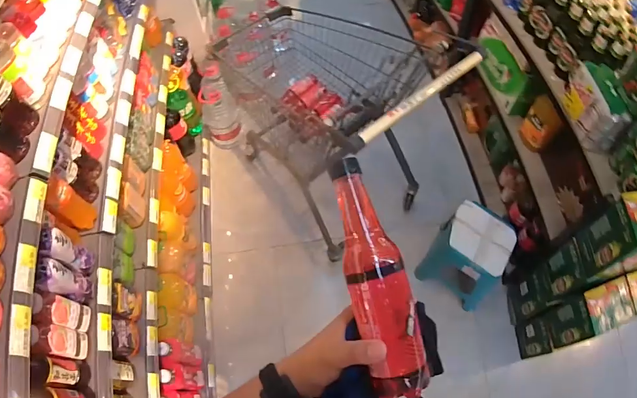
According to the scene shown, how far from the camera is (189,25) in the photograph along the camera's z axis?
166.2 centimetres

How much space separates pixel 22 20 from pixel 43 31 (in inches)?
2.38

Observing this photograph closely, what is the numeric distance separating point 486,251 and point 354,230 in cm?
113.3

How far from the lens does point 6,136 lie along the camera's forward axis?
1.880ft

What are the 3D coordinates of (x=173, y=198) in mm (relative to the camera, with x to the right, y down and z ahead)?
(-526, -8, 1406)

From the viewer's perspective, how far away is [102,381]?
678 millimetres

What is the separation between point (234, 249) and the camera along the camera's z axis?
5.845 feet

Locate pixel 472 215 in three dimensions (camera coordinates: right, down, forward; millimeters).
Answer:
(559, 45, 1377)

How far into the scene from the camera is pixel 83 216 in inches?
31.50

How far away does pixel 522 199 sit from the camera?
57.17 inches

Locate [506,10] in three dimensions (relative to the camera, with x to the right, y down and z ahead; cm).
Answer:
(67.4, -67.2, 118.4)

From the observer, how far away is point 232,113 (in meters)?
1.758

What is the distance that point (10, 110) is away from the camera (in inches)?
23.35

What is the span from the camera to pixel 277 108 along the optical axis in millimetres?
1500

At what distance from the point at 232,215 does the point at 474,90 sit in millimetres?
1308

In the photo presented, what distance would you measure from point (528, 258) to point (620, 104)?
0.743 m

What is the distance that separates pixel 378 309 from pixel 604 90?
0.926 meters
